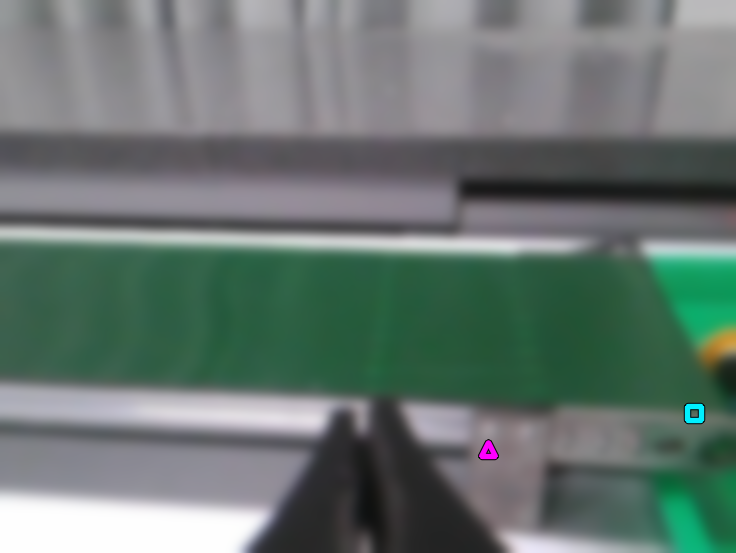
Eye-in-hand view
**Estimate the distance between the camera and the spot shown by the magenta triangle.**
The depth is 30.0 cm.

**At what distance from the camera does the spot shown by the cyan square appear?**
28.6 cm, roughly.

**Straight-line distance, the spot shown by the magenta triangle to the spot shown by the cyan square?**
About 8.6 cm.

